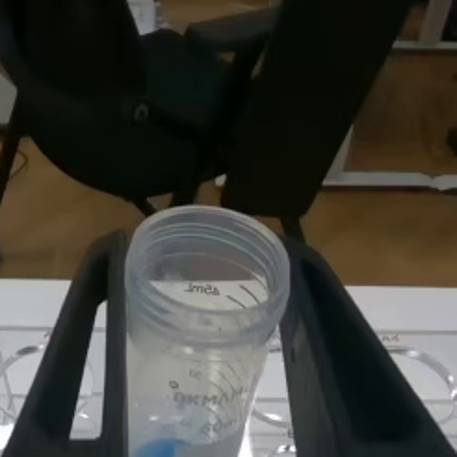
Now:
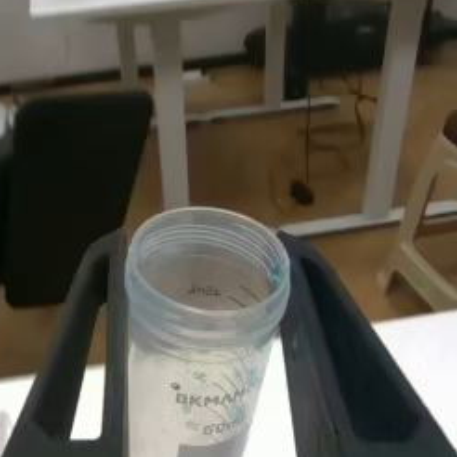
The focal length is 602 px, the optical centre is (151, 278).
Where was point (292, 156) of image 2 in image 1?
[449, 102]
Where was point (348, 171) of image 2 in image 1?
out of view
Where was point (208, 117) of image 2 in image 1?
hidden
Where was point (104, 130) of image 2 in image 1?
[366, 24]
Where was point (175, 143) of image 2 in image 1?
hidden
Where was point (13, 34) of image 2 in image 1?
out of view
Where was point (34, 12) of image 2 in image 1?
out of view
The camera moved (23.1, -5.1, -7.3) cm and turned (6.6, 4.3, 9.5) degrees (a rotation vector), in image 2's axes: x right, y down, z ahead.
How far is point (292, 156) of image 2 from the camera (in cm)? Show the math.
In image 1: (449, 102)
Lens distortion: small
Without the rotation = (449, 102) rotated by (-6.6, -4.3, -9.5) degrees = (362, 139)
Parallax in x = 362 − 292 = 70 px
Pixels from centre = 362 − 151 = 211 px
Depth = (focal length × move right − pixels from centre × move ahead) ÷ parallax = (602 × 23.1 − 211 × (-7.3)) ÷ 70 = (13906.2 − (-1540.3)) ÷ 70 = 15446.5 ÷ 70 = 220.7 cm
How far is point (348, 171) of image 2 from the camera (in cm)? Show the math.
In image 1: out of view, so can't triangulate
Estimated depth ≈ 207.9 cm
